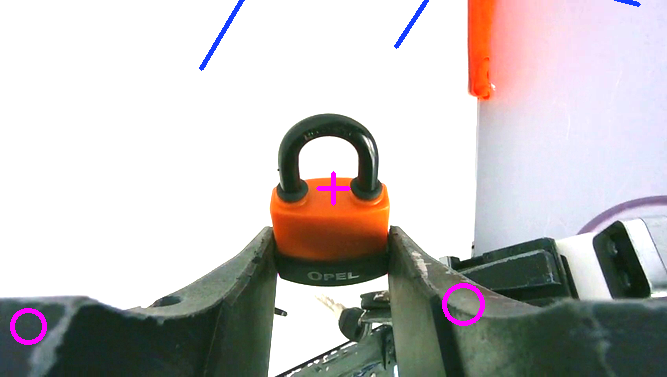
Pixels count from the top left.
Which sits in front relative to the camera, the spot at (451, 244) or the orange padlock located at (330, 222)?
The orange padlock located at (330, 222) is the nearer one.
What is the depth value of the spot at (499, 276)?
Looks like 0.219 m.
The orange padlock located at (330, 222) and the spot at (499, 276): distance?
Just about 0.152 m.
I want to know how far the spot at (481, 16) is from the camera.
0.730 m from the camera.
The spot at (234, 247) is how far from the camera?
Maybe 0.401 m.
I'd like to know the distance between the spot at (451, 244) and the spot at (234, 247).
approx 0.508 m
